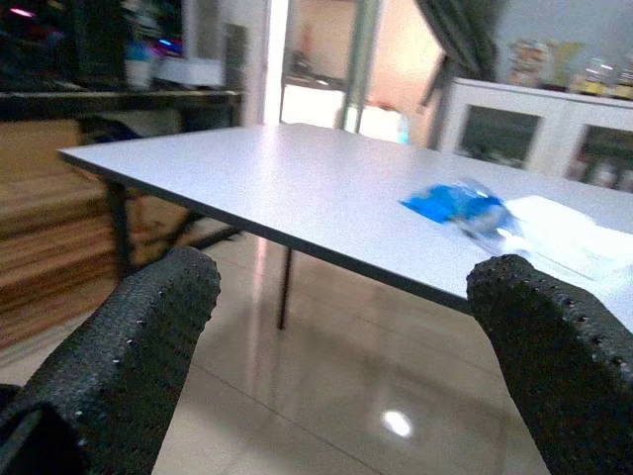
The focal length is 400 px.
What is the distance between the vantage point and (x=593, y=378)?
2.44 inches

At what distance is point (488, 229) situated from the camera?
0.469 m

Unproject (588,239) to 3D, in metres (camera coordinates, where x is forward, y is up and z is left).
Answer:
(0.446, -0.008, -0.305)

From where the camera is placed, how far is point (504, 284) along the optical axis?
8.7 cm

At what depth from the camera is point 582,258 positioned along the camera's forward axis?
1.388ft

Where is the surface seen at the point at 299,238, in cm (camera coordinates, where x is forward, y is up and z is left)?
(44.8, -0.7, 1.9)

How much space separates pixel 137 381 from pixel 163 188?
50.0cm

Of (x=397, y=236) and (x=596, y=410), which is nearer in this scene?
(x=596, y=410)

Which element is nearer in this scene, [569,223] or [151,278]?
[151,278]

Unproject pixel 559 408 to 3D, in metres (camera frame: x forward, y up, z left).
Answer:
(0.070, -0.031, -0.043)

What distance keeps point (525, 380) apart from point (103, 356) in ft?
0.255

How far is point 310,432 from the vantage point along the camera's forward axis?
1.000 metres

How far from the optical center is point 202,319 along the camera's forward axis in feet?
0.309

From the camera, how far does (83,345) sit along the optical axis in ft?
0.201

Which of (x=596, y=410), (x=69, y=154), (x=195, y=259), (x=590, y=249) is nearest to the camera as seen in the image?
(x=596, y=410)

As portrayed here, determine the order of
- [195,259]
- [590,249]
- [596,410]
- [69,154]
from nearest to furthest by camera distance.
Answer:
1. [596,410]
2. [195,259]
3. [590,249]
4. [69,154]

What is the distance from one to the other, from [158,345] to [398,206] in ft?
1.721

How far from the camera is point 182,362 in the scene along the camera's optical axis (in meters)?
0.082

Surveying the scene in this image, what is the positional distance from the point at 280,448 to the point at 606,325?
1023 millimetres

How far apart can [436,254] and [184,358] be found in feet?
1.291

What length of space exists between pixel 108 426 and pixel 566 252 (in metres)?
0.483

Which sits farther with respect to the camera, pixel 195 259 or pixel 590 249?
pixel 590 249

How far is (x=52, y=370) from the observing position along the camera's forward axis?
2.26 inches
